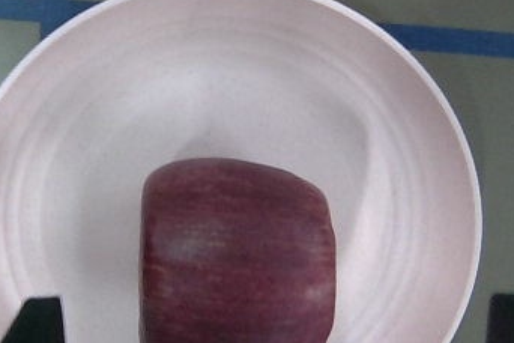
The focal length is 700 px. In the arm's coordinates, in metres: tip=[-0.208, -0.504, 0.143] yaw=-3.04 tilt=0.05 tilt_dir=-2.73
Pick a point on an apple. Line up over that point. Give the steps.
Apple: pixel (238, 271)
Spot straight below the gripper: (256, 242)
Error right in the picture ≈ -0.006 m
Error up in the picture ≈ -0.007 m
Picture right, in the arm's axes = (cos(yaw), sin(yaw)) = (cos(-3.04), sin(-3.04)) = (-0.995, -0.101)
Picture up, in the arm's axes = (-sin(yaw), cos(yaw)) = (0.101, -0.995)
Move = error right × picture right + error up × picture up = -0.006 × (-0.995, -0.101) + (-0.007) × (0.101, -0.995) = (0.005, 0.008) m
Target = tip + move = (-0.208, -0.504) + (0.005, 0.008) = (-0.203, -0.496) m
Length of the move = √(0.005² + 0.008²) = 0.009 m
Lined up before moving (within 0.02 m)? 0.009 < 0.02, so yes
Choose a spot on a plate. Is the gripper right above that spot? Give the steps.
Plate: pixel (248, 68)
Spot straight below the gripper: (256, 242)
Error right in the picture ≈ 0.003 m
Error up in the picture ≈ 0.047 m
Picture right, in the arm's axes = (cos(yaw), sin(yaw)) = (cos(-3.04), sin(-3.04)) = (-0.995, -0.101)
Picture up, in the arm's axes = (-sin(yaw), cos(yaw)) = (0.101, -0.995)
Move = error right × picture right + error up × picture up = 0.003 × (-0.995, -0.101) + 0.047 × (0.101, -0.995) = (0.002, -0.047) m
Target = tip + move = (-0.208, -0.504) + (0.002, -0.047) = (-0.206, -0.551) m
Length of the move = √(0.002² + (-0.047)²) = 0.047 m
Lined up (within 0.02 m)? 0.047 ≥ 0.02, so no
